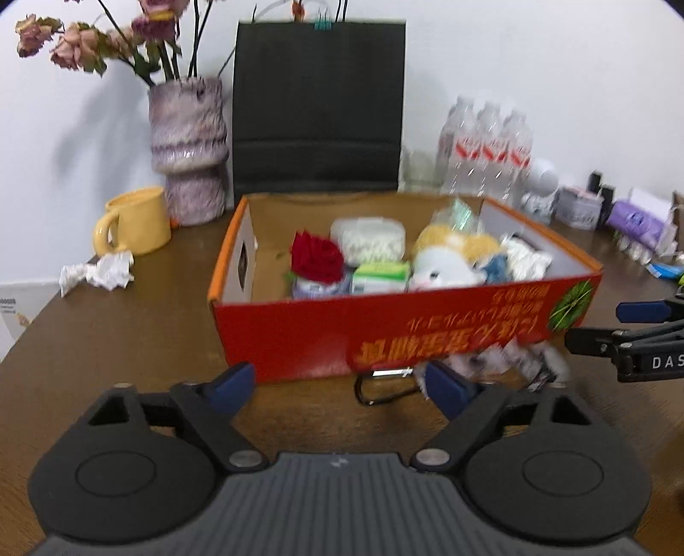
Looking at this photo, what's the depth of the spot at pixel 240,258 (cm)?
Its depth is about 27.5 centimetres.
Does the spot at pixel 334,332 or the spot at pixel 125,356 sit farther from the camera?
The spot at pixel 125,356, I'd say.
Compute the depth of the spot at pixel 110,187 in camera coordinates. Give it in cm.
It's roughly 52.0 centimetres from the lens.
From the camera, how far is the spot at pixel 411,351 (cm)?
Looks like 21.5 centimetres.
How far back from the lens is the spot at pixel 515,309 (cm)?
The spot at pixel 515,309 sits about 21.5 centimetres away.
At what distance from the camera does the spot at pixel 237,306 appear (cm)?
16.9 centimetres or so.
